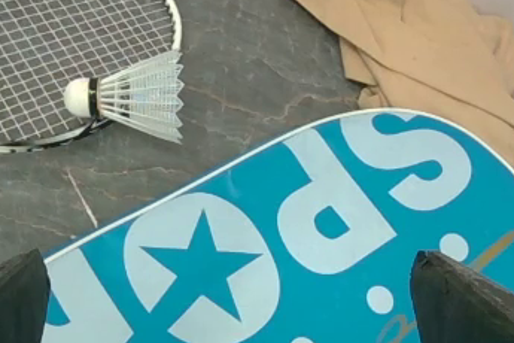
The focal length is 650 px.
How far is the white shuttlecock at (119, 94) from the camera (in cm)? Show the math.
Physical size ≈ 7.7 cm
Opposite edges: (64, 93), (177, 96)
Size in the image = sqrt((177 - 64)^2 + (96 - 93)^2) = 113 px
Depth = focal length * physical size / size in the image = 650 * 7.7 / 113 = 44.3 cm
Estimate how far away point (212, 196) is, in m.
0.43
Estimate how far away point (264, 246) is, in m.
0.42
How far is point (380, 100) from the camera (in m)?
0.52
